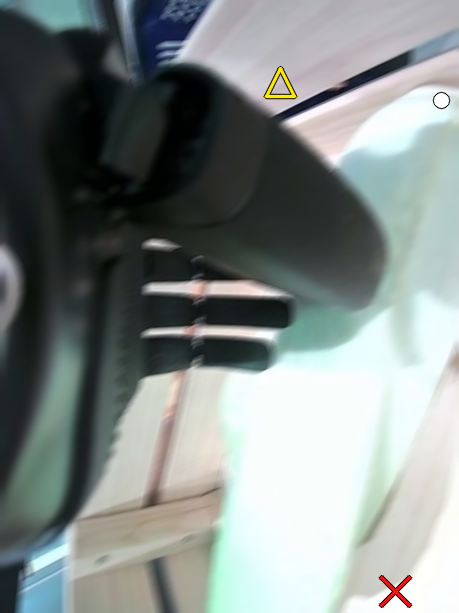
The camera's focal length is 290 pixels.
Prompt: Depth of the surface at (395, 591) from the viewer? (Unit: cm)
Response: It's about 14.7 centimeters away.

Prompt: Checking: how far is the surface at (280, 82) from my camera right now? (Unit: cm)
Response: It's 14.6 centimeters away.

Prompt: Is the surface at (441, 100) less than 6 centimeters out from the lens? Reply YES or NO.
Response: NO

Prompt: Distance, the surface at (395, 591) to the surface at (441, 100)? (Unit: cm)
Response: Close to 24.0 centimeters.

